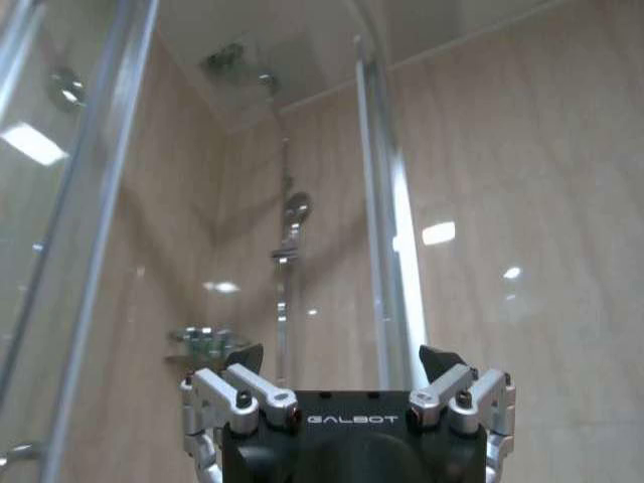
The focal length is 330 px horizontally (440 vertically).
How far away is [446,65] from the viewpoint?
141.6 centimetres

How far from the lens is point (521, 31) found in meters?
1.340

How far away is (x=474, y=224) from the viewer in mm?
1144

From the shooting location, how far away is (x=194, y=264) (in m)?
1.343

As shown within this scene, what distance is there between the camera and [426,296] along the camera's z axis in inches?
43.89

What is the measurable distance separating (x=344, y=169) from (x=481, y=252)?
0.595 metres

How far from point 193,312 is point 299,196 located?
561 mm

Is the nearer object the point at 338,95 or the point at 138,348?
the point at 138,348

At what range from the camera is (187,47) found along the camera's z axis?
4.608ft

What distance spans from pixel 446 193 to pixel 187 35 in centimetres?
116.5

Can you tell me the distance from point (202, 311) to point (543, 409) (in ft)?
4.003

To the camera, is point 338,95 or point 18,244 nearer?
point 18,244

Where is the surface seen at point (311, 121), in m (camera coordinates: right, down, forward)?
(-0.055, -0.434, 1.562)

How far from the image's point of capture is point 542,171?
112.4 cm

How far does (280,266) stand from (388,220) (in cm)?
65.7

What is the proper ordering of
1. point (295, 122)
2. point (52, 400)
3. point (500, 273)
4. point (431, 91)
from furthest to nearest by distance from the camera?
point (295, 122)
point (431, 91)
point (500, 273)
point (52, 400)

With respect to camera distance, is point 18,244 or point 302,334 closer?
point 18,244

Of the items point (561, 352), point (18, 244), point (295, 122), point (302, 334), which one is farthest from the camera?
point (295, 122)

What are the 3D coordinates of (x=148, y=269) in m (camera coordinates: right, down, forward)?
(-0.598, 0.070, 1.115)

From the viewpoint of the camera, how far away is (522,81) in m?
1.265

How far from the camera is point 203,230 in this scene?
142.9 centimetres

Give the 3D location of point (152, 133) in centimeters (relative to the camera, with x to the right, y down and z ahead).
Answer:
(-63.3, -30.3, 120.9)

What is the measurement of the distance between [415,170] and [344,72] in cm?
49.7
